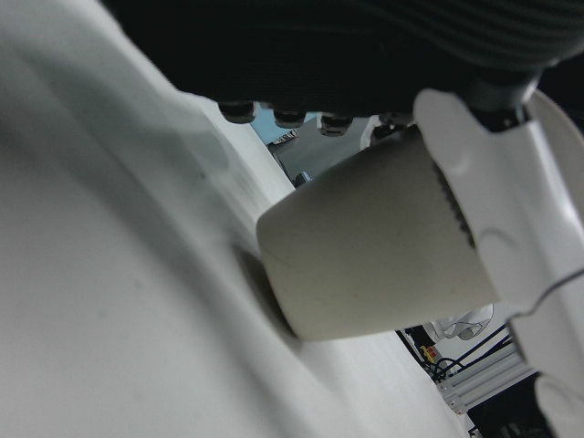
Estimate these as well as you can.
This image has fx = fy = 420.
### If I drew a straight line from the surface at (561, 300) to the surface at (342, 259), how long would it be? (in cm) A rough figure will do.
7

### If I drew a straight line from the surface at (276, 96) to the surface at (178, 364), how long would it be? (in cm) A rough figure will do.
6

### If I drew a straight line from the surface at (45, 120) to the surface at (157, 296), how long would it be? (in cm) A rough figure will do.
5

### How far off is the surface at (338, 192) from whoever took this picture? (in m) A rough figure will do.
0.13

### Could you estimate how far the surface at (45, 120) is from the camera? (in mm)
94

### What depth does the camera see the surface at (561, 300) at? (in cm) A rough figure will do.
7

